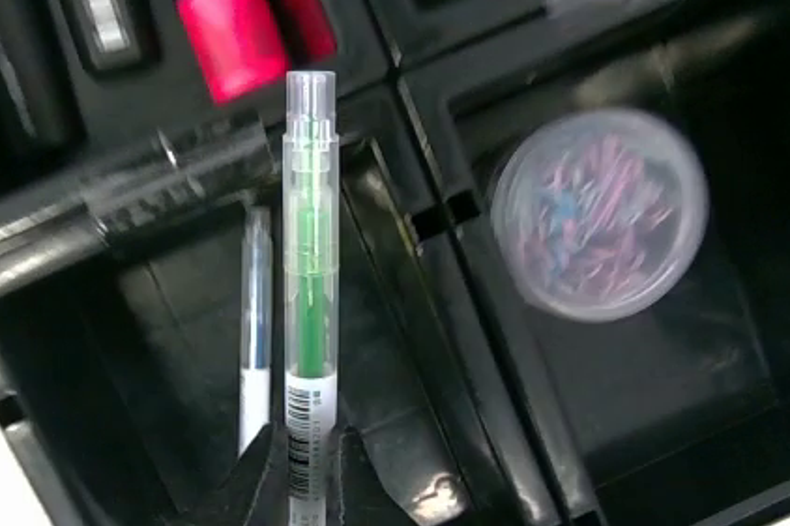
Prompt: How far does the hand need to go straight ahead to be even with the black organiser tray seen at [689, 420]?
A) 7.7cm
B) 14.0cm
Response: A)

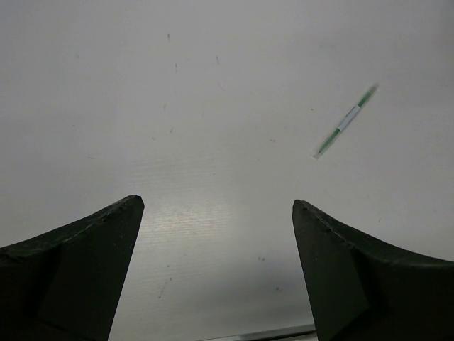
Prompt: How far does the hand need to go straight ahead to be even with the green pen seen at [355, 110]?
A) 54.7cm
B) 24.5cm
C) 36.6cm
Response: B)

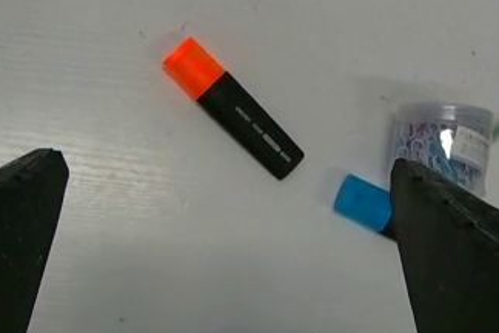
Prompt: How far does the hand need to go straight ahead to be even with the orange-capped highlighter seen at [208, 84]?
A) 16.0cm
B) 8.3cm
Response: A)

